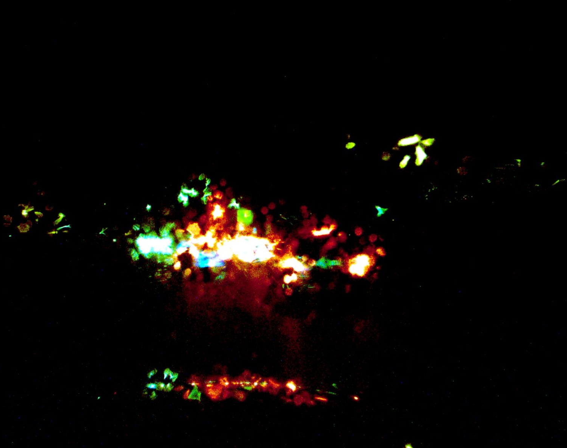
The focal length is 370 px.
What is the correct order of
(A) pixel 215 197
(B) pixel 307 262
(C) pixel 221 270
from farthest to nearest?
1. (A) pixel 215 197
2. (C) pixel 221 270
3. (B) pixel 307 262

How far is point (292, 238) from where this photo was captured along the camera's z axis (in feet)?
27.7

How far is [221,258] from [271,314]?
285 inches

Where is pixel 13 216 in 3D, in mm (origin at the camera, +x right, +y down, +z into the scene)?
(-35314, -1030, 42746)

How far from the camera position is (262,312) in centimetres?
776

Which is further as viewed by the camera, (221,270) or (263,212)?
(263,212)

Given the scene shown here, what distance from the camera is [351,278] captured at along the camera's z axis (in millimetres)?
8431

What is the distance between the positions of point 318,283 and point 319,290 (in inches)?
5.7

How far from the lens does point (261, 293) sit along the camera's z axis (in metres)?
10.2

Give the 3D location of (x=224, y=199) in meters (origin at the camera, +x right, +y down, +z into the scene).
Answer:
(-9.94, -4.07, 61.33)

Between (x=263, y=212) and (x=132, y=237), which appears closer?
(x=132, y=237)

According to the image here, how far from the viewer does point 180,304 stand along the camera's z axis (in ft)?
27.1

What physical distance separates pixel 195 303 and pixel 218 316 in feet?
4.71

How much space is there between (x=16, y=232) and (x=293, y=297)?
1940 inches

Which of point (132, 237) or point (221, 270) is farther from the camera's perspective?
point (132, 237)

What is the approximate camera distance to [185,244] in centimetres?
2667

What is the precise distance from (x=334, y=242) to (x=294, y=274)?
1117mm

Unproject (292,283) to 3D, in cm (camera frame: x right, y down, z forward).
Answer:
(17, 130, 834)

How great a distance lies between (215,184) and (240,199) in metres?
4.82

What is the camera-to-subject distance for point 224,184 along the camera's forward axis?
61.1 m

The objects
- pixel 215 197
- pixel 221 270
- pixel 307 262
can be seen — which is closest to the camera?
pixel 307 262

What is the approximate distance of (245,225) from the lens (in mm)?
61965

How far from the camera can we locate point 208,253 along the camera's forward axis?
560 inches
